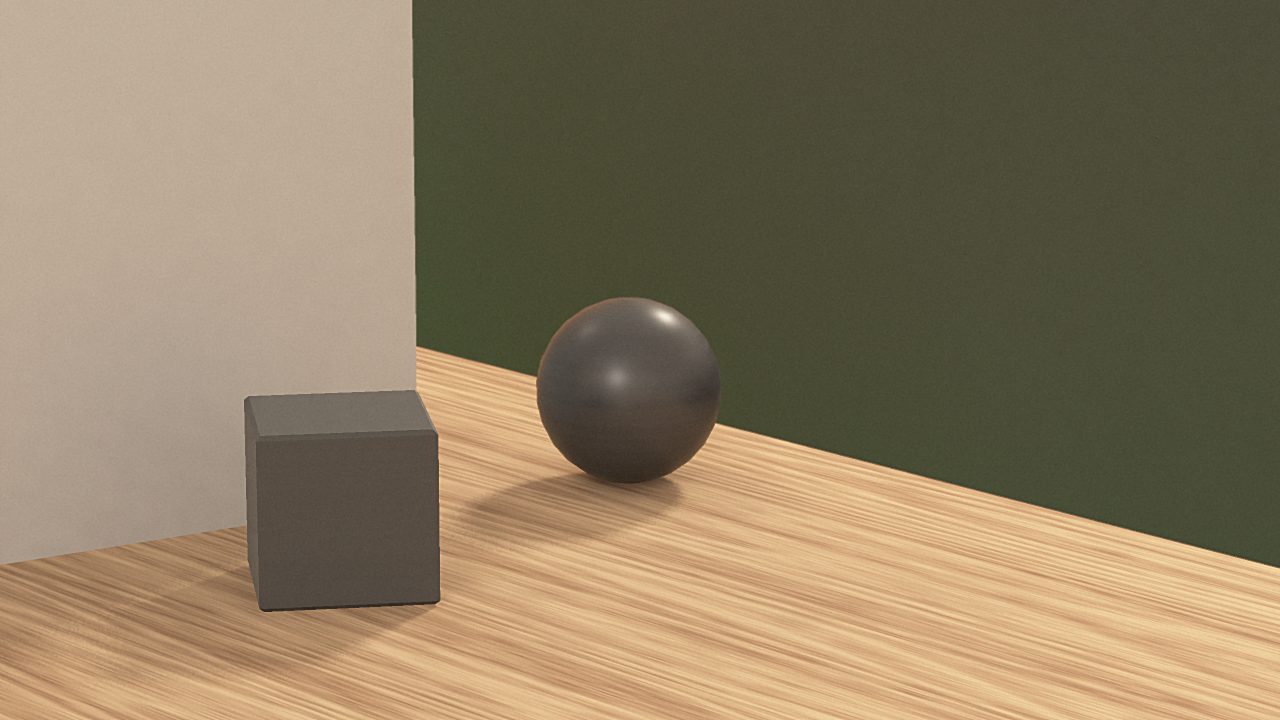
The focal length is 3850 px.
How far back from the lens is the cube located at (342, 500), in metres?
0.91

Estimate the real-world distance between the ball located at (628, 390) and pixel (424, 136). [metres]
0.76

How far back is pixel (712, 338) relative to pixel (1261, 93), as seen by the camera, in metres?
0.24

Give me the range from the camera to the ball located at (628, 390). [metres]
1.00

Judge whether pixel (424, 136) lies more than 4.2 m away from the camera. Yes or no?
no

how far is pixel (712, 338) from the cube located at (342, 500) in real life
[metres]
0.72

